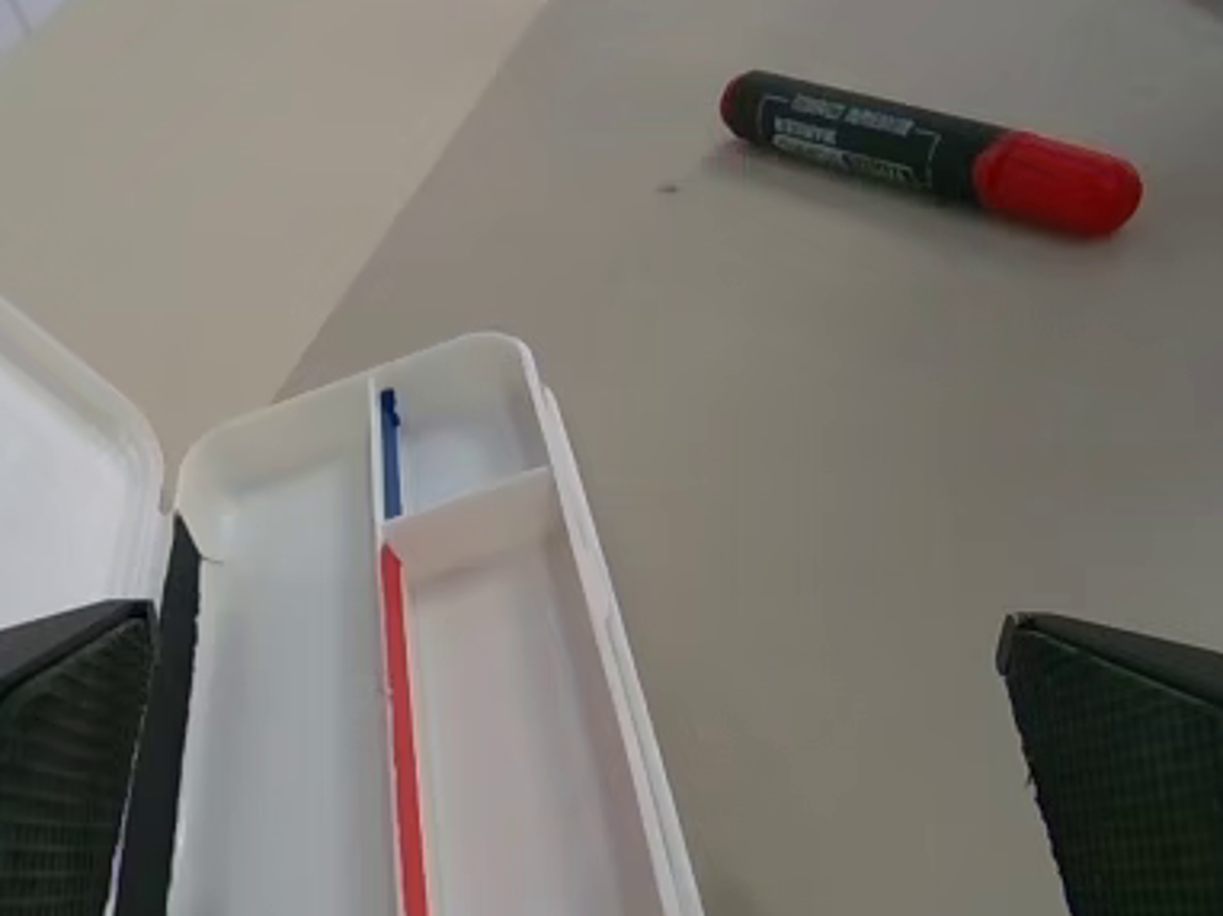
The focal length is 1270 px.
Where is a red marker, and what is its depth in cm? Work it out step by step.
Location: (1054, 184)
Endpoints: (920, 190), (940, 113)
Apparent span = sqrt((940 - 920)**2 + (190 - 113)**2) = 80 px
Physical span ~ 1.8 cm
Distance = focal length * physical span / apparent span = 1270 * 1.8 / 80 = 28.6 cm
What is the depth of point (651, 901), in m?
0.18
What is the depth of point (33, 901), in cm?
7.5
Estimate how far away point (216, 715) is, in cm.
24.5
